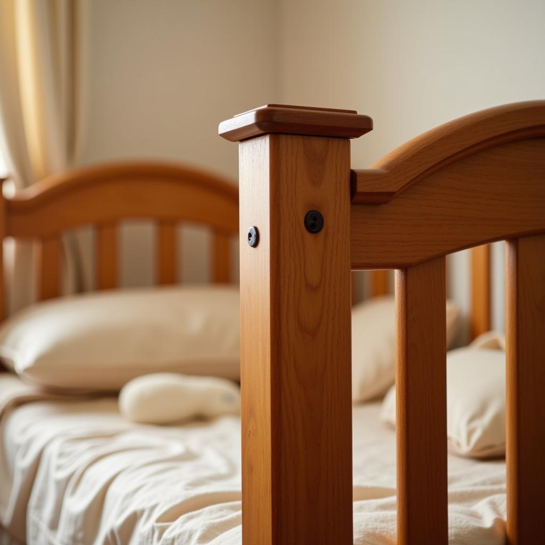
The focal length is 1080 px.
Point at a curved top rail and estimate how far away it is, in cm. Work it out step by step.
Position in the image: (122, 198)
Edge pixels: (6, 205), (236, 191)
Size in the image = sqrt((236 - 6)^2 + (205 - 191)^2) = 230 px
Physical size ≈ 55.4 cm
Depth = focal length * physical size / size in the image = 1080 * 55.4 / 230 = 260.1 cm
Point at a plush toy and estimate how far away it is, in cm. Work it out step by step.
Position in the image: (178, 398)
Edge pixels: (118, 400), (240, 395)
Size in the image = sqrt((240 - 118)^2 + (400 - 395)^2) = 122 px
Physical size ≈ 22.8 cm
Depth = focal length * physical size / size in the image = 1080 * 22.8 / 122 = 201.8 cm
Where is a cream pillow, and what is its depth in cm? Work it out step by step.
Position in the image: (471, 400)
Edge pixels: (460, 454), (485, 333)
Size in the image = sqrt((485 - 460)^2 + (454 - 333)^2) = 124 px
Physical size ≈ 20.3 cm
Depth = focal length * physical size / size in the image = 1080 * 20.3 / 124 = 176.8 cm
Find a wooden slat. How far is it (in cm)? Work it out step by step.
Position in the image: (479, 291)
Edge pixels: (477, 336), (480, 246)
Size in the image = sqrt((480 - 477)^2 + (336 - 246)^2) = 90 px
Physical size ≈ 18.0 cm
Depth = focal length * physical size / size in the image = 1080 * 18.0 / 90 = 216.0 cm
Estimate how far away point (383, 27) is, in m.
2.274
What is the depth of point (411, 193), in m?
1.357
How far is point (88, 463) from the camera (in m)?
1.791
